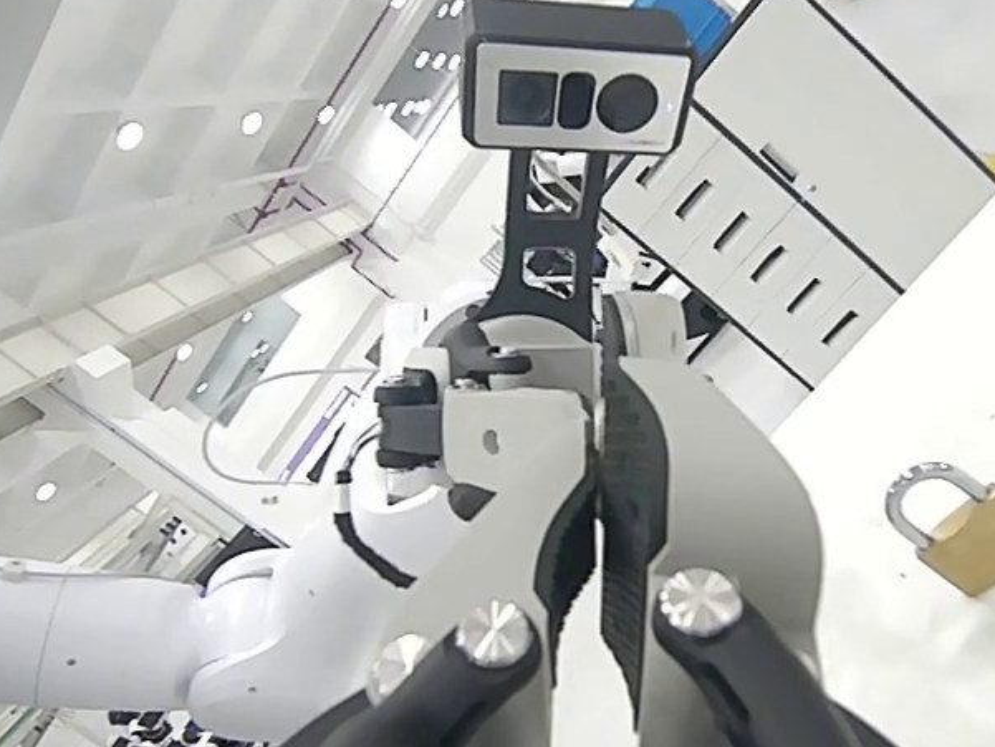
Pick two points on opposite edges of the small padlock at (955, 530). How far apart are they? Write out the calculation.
Actual size ≈ 4.2 cm
Endpoints: (929, 565), (990, 485)
Apparent size = √((990 − 929)² + (565 − 485)²) = 101 px
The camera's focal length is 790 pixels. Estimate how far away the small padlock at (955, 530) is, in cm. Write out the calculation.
Depth = focal length × actual size / apparent size = 790 × 4.2 / 101 = 32.9 cm
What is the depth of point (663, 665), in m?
0.086
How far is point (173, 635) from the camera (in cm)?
47.7
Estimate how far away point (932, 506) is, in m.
0.395
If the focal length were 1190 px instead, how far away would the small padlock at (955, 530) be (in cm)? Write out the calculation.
Depth = focal length × actual size / apparent size = 1190 × 4.2 / 101 = 49.5 cm
